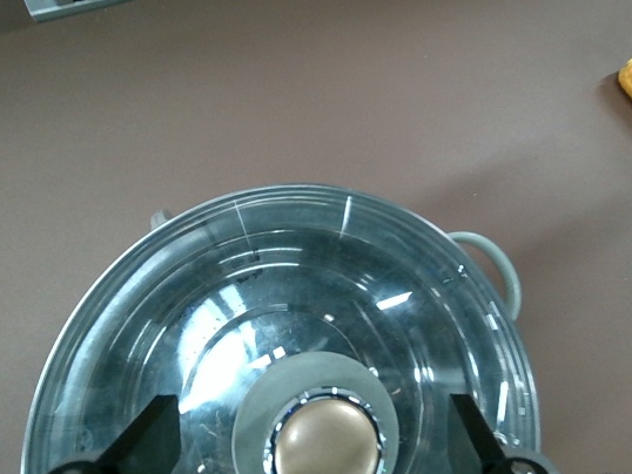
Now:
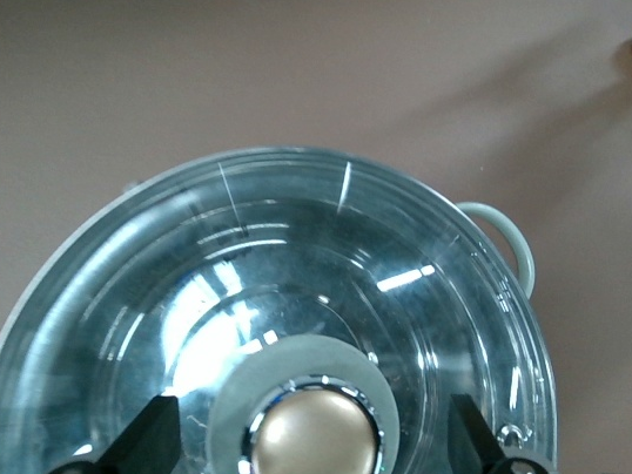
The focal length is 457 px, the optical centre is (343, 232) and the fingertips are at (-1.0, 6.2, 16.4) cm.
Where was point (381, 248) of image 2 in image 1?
[383, 273]
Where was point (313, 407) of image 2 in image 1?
[325, 414]
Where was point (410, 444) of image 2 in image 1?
[409, 449]
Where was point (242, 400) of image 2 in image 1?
[263, 409]
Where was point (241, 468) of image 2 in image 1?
[265, 467]
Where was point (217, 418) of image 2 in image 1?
[241, 425]
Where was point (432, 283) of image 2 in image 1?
[428, 305]
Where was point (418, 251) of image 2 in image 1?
[416, 276]
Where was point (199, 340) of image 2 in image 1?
[214, 355]
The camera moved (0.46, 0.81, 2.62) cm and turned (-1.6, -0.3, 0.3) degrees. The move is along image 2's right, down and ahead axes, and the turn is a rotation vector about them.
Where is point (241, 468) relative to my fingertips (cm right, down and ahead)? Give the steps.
In image 1: (265, 467)
Lens distortion: small
With the camera's turn undone = (265, 467) rotated by (1.6, 0.3, -0.3) degrees = (270, 451)
Parallax in x = 270 − 241 = 29 px
Pixels from centre = 270 − 343 = -73 px
Depth = (focal length × move right − pixels from centre × move ahead) / parallax = (457 × 0.46 − (-73) × 2.62) / 29 = (210.22 − (-191.26)) / 29 = 401.48 / 29 = 13.8 cm
Right of the camera = (x − centre x) × depth / focal length = (241 − 343) × 13.8 / 457 = -3.1 cm
Down from the camera = (y − centre y) × depth / focal length = (468 − 232) × 13.8 / 457 = 7.1 cm
From the fingertips = (right, down, depth) − fingertips = (-3.1, 7.1, 13.8) − (-1.0, 6.2, 16.4) = (-2.1, 0.9, -2.6) cm
Between the fingers? maybe
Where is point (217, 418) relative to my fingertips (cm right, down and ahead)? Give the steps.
In image 1: (241, 425)
Lens distortion: small
With the camera's turn undone = (241, 425) rotated by (1.6, 0.3, -0.3) degrees = (246, 410)
Parallax in x = 246 − 217 = 29 px
Pixels from centre = 246 − 343 = -97 px
Depth = (focal length × move right − pixels from centre × move ahead) / parallax = (457 × 0.46 − (-97) × 2.62) / 29 = (210.22 − (-254.14)) / 29 = 464.36 / 29 = 16.0 cm
Right of the camera = (x − centre x) × depth / focal length = (217 − 343) × 16.0 / 457 = -4.4 cm
Down from the camera = (y − centre y) × depth / focal length = (418 − 232) × 16.0 / 457 = 6.5 cm
From the fingertips = (right, down, depth) − fingertips = (-4.4, 6.5, 16.0) − (-1.0, 6.2, 16.4) = (-3.4, 0.3, -0.4) cm
Between the fingers? maybe
